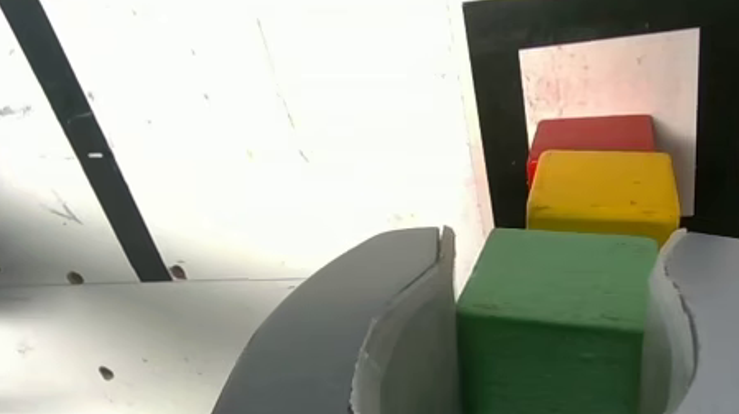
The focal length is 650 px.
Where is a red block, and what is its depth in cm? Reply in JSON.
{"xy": [593, 133], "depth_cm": 22.7}
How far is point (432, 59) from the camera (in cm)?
23.8
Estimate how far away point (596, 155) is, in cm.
20.0
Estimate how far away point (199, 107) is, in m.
0.268
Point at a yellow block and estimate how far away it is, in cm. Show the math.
Location: (585, 191)
Edge pixels: (531, 193), (677, 199)
Apparent size = sqrt((677 - 531)^2 + (199 - 193)^2) = 146 px
Real size ≈ 4.0 cm
Depth = focal length * real size / apparent size = 650 * 4.0 / 146 = 17.8 cm
